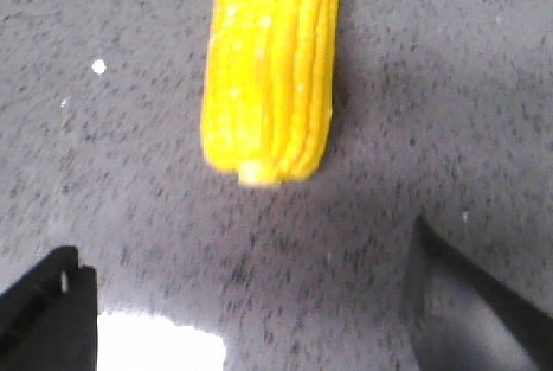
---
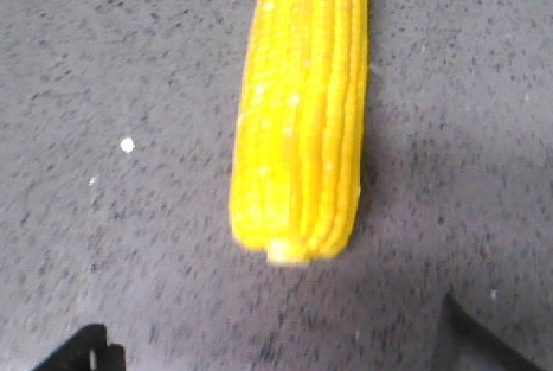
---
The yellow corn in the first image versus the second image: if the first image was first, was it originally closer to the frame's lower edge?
No

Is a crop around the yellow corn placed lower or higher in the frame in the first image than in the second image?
Higher

